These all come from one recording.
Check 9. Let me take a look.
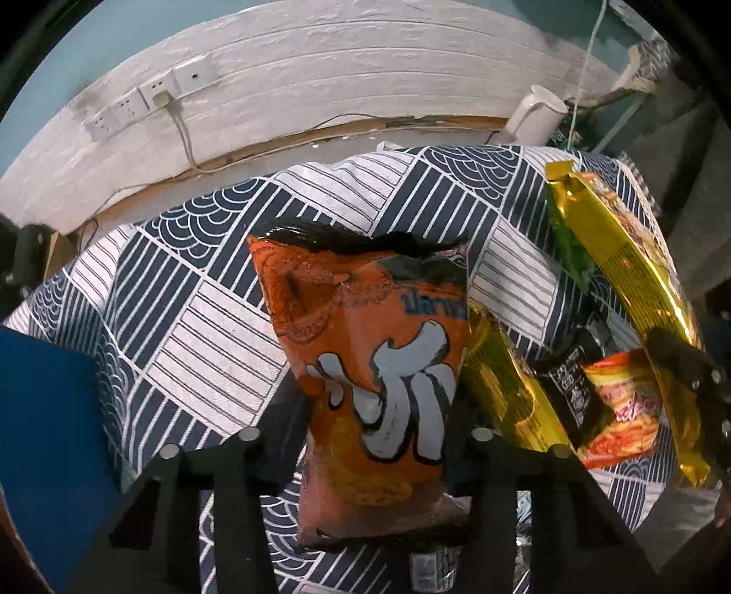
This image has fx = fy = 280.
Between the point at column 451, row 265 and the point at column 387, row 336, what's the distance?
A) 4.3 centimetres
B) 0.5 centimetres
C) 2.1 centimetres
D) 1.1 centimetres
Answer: A
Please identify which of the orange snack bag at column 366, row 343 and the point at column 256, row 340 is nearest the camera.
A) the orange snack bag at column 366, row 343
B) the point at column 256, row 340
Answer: A
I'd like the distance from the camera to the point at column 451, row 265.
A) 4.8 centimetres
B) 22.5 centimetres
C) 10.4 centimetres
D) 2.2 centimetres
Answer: C
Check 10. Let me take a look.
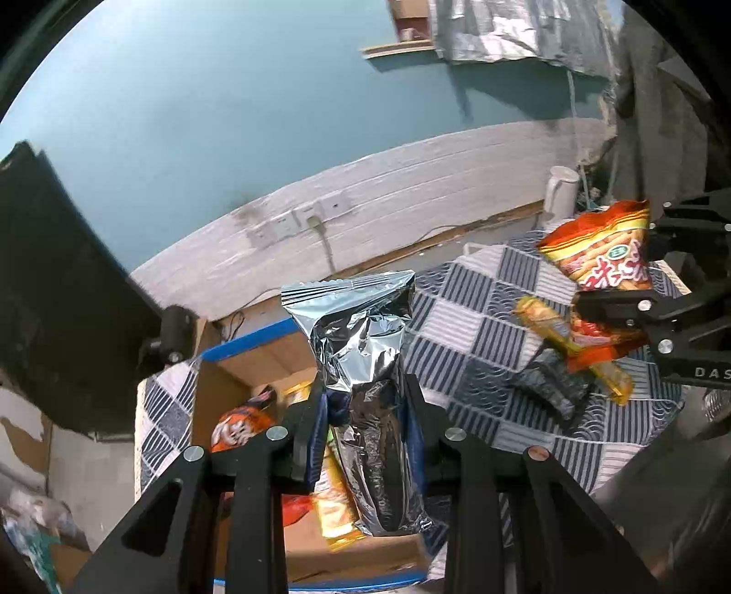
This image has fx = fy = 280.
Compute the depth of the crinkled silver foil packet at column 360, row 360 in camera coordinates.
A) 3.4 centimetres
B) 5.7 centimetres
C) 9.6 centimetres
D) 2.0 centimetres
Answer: C
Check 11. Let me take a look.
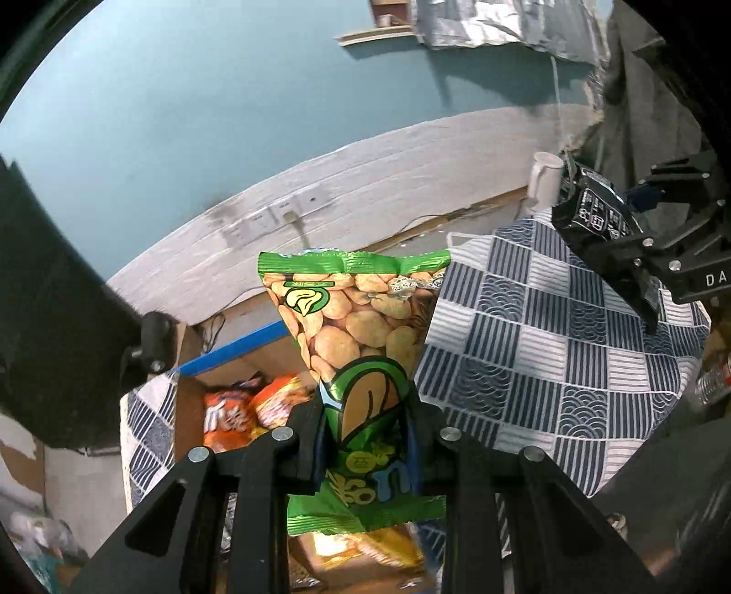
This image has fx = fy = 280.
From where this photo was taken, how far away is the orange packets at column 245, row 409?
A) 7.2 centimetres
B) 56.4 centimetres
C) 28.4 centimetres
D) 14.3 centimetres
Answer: C
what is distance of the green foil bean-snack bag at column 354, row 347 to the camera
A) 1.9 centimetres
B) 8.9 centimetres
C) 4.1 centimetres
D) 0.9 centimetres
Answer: B
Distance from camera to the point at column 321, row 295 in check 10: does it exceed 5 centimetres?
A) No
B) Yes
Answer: B
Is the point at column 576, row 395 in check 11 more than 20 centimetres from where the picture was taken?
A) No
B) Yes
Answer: B
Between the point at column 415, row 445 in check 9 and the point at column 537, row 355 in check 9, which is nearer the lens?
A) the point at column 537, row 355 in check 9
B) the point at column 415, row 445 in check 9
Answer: B
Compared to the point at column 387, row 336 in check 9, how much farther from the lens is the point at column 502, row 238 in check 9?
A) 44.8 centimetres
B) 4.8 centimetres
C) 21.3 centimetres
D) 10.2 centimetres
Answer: D
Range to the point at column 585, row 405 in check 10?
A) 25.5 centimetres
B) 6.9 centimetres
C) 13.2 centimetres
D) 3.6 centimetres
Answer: A
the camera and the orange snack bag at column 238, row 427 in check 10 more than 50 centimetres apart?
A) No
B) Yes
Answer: A
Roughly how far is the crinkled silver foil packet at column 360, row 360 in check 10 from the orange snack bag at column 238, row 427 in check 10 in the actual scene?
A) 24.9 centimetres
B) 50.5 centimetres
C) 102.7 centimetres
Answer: A
